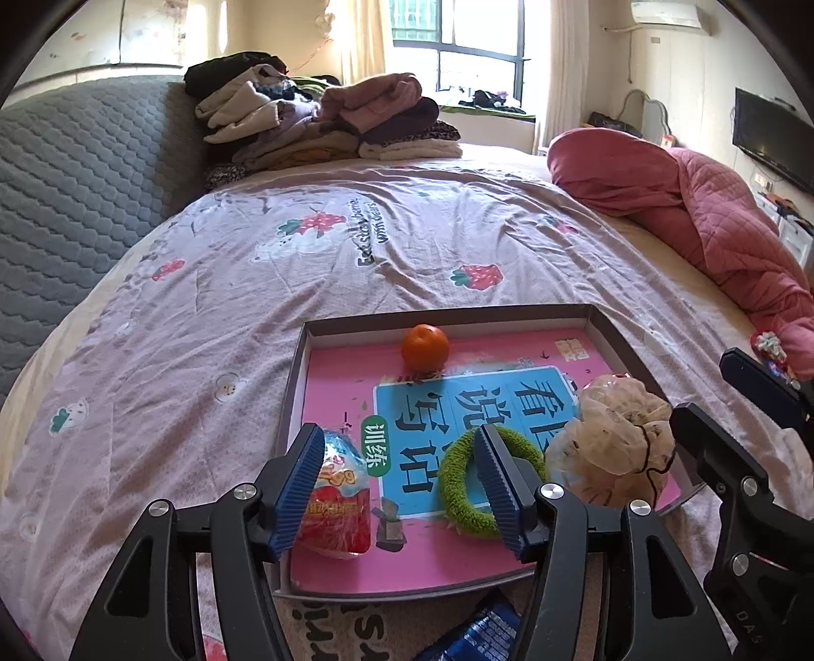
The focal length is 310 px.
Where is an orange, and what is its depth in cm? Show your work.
Position in the image: (425, 347)
Edge pixels: (418, 373), (431, 325)
Size in the image = √((431 - 418)² + (373 - 325)²) = 50 px
True size ≈ 4.1 cm
Distance = focal length × true size / size in the image = 310 × 4.1 / 50 = 25.4 cm
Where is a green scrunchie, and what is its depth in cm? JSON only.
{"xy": [462, 512], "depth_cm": 15.9}
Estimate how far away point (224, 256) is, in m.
0.425
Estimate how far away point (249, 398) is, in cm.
24.3
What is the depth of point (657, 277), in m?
0.370
